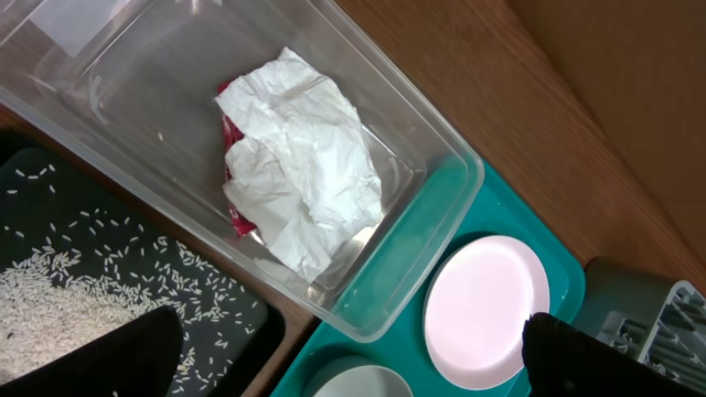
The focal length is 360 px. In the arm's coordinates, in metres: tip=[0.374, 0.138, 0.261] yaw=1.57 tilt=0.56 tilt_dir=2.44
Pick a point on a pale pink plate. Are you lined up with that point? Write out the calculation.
Pale pink plate: pixel (489, 290)
Spot straight below the gripper: (255, 229)
Error right in the image ≈ 0.285 m
Error up in the image ≈ -0.092 m
Image right, in the arm's axes = (cos(yaw), sin(yaw)) = (cos(1.57), sin(1.57)) = (0.001, 1.000)
Image up, in the arm's axes = (-sin(yaw), cos(yaw)) = (-1.000, 0.001)
Move = error right × image right + error up × image up = 0.285 × (0.001, 1.000) + (-0.092) × (-1.000, 0.001) = (0.092, 0.285) m
Target = tip + move = (0.374, 0.138) + (0.092, 0.285) = (0.466, 0.423) m
Length of the move = √(0.092² + 0.285²) = 0.299 m
Lined up (within 0.02 m)? 0.299 ≥ 0.02, so no
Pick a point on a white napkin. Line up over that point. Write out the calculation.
White napkin: pixel (302, 188)
Spot straight below the gripper: (255, 229)
Error right in the image ≈ 0.038 m
Error up in the image ≈ 0.035 m
Image right, in the arm's axes = (cos(yaw), sin(yaw)) = (cos(1.57), sin(1.57)) = (0.001, 1.000)
Image up, in the arm's axes = (-sin(yaw), cos(yaw)) = (-1.000, 0.001)
Move = error right × image right + error up × image up = 0.038 × (0.001, 1.000) + 0.035 × (-1.000, 0.001) = (-0.035, 0.038) m
Target = tip + move = (0.374, 0.138) + (-0.035, 0.038) = (0.339, 0.176) m
Length of the move = √((-0.035)² + 0.038²) = 0.052 m
Lined up before moving (within 0.02 m)? 0.052 ≥ 0.02, so no
